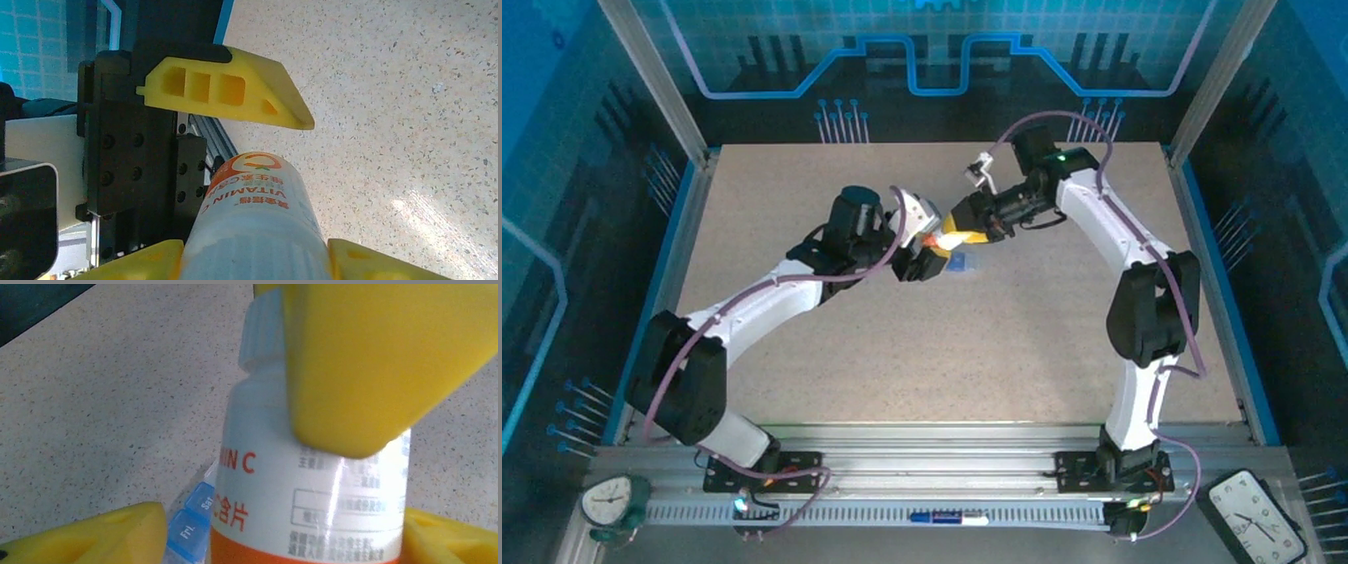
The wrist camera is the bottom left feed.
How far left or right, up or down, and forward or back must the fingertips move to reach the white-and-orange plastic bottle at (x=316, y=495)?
0.8 centimetres right / 3.2 centimetres up / 2.3 centimetres back.
